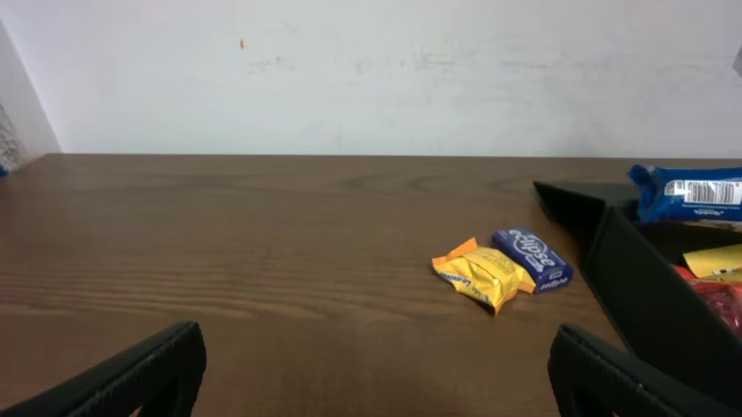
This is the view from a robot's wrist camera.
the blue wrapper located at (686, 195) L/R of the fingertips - Right.
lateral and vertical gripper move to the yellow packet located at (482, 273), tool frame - 3.8 inches right; 4.9 inches down.
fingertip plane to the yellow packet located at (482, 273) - 7.9 inches.
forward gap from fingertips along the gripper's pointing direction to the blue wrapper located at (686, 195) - 7.7 inches.
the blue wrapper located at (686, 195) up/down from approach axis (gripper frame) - 1.8 inches down.
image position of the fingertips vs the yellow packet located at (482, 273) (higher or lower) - Lower.
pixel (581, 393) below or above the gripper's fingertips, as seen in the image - Below.
